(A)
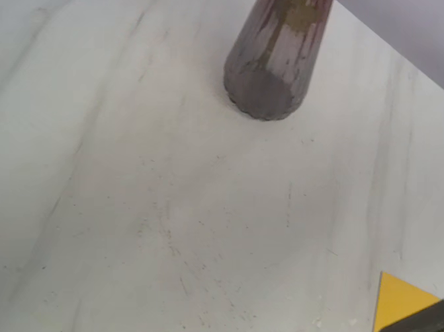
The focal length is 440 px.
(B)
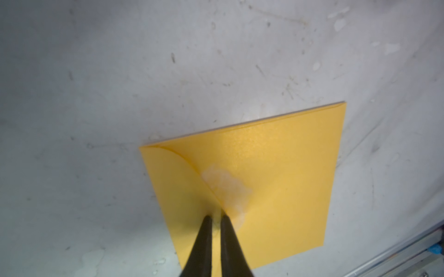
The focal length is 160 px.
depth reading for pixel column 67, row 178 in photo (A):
17.6 inches
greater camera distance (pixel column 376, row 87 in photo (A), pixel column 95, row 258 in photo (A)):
pixel column 376, row 87 in photo (A)
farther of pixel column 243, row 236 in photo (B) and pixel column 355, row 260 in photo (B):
pixel column 355, row 260 in photo (B)
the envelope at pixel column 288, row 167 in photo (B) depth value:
3.7 inches
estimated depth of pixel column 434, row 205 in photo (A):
20.4 inches
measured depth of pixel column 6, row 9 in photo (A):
21.5 inches
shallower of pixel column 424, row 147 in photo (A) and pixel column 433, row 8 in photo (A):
pixel column 424, row 147 in photo (A)
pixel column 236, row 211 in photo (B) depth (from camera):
3.8 inches
